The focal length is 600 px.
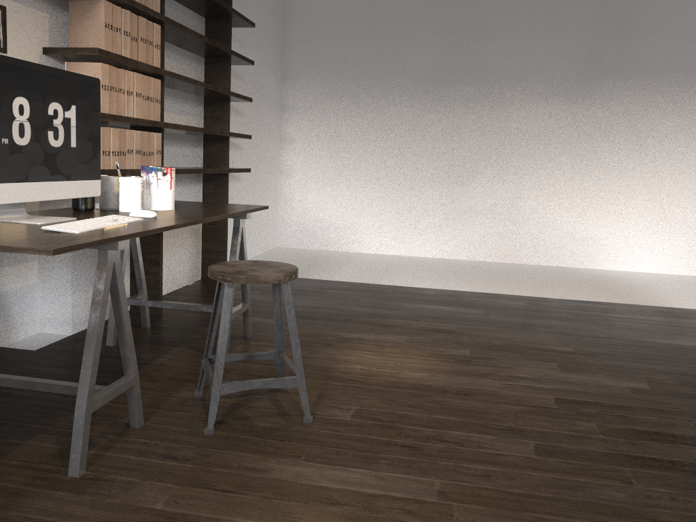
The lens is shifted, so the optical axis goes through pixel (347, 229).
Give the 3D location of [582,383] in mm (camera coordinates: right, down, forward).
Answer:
(1010, 660, 2588)

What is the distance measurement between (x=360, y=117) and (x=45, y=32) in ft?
11.9

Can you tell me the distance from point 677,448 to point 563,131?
4073mm

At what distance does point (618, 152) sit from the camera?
5.55 meters

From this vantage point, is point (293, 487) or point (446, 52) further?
point (446, 52)

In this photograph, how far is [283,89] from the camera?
239 inches

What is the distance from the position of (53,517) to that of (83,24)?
205 cm

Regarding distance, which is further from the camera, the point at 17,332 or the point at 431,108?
the point at 431,108

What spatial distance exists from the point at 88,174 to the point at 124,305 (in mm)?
658

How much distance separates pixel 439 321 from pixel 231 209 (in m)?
1.45

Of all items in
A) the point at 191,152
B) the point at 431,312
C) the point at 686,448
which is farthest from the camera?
the point at 191,152

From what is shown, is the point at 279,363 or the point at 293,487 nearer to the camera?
the point at 293,487

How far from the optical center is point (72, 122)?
7.01 feet

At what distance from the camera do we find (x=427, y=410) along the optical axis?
2.22 meters

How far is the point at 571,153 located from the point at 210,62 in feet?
11.1

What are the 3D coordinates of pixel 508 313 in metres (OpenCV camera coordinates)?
(1.01, 0.53, 3.77)

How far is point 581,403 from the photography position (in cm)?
236

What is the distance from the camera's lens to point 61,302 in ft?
9.69

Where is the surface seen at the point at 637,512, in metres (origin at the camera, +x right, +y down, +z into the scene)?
(0.78, 0.76, 1.61)

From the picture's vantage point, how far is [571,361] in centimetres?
286

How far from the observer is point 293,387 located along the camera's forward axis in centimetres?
207

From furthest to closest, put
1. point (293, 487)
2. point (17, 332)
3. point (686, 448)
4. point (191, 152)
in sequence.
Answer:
point (191, 152) > point (17, 332) > point (686, 448) > point (293, 487)

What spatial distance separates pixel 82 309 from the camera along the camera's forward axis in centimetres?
304
